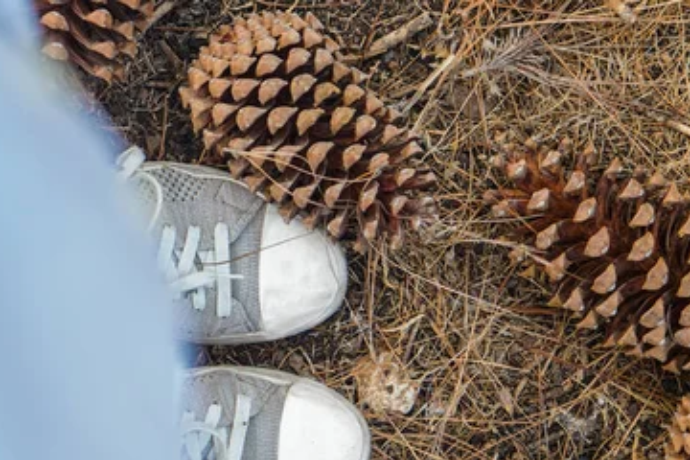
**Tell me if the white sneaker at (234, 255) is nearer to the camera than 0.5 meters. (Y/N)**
N.

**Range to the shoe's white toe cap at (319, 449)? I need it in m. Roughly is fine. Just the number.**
0.83

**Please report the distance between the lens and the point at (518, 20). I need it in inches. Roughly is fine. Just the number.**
33

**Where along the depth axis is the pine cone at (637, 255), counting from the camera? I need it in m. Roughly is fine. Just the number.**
0.76

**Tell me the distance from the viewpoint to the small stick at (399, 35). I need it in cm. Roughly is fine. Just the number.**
84

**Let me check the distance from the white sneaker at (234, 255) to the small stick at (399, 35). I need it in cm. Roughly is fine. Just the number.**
16

